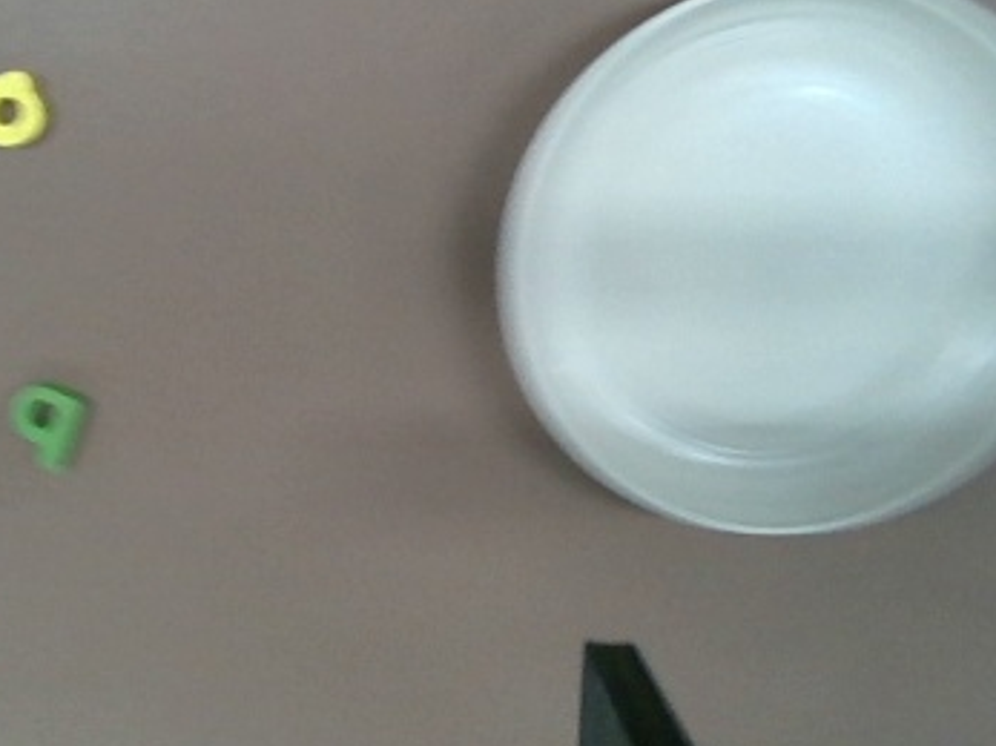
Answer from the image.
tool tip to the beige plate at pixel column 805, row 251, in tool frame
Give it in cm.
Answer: right by 18.0, up by 3.7, forward by 23.7
